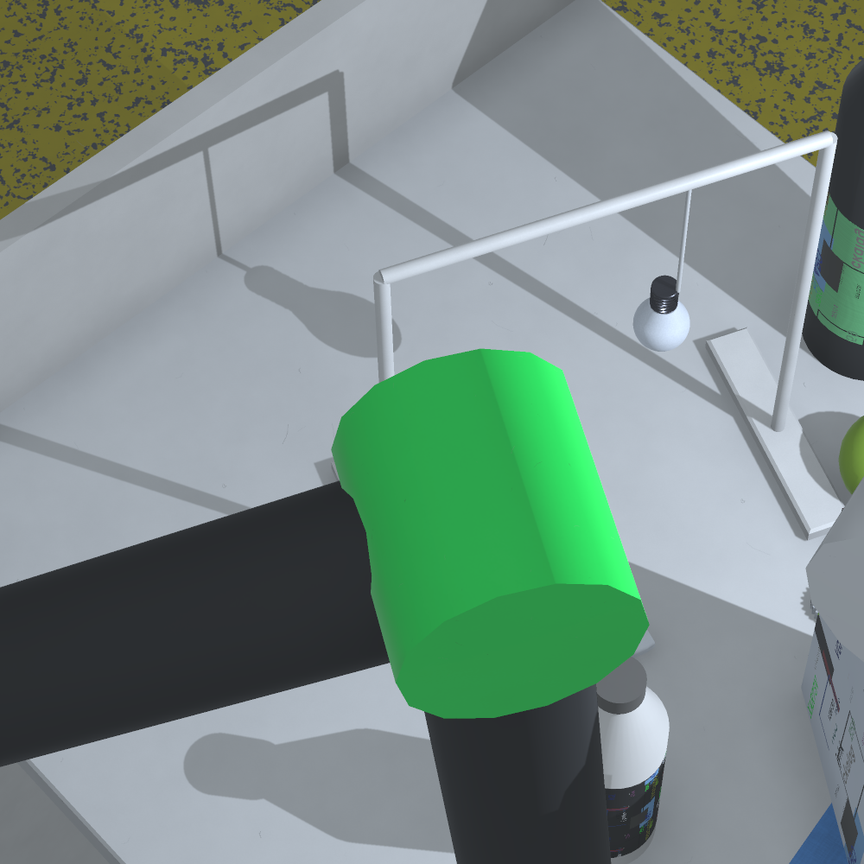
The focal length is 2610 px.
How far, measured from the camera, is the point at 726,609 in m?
1.632

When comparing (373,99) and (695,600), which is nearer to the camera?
(695,600)

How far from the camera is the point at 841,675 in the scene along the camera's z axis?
4.858ft

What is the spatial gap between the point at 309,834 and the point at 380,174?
500 mm

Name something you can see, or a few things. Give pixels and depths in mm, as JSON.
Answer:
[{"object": "bulb", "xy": [662, 317], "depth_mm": 1526}]

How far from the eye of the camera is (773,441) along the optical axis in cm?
168.4

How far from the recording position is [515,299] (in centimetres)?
176.3

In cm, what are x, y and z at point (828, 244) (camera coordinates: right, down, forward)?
(24.9, -11.8, 164.0)

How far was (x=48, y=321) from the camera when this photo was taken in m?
1.691

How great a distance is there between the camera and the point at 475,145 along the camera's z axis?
1.836m

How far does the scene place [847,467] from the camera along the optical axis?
5.381 feet

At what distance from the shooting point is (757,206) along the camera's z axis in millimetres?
1803

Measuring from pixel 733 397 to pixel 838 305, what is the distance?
0.094 m

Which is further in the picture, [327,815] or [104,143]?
[104,143]

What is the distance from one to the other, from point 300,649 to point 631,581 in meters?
0.114

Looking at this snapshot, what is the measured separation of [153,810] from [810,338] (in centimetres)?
53.3

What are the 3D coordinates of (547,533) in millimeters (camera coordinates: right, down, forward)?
(34, 30, 780)

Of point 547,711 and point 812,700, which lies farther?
point 812,700
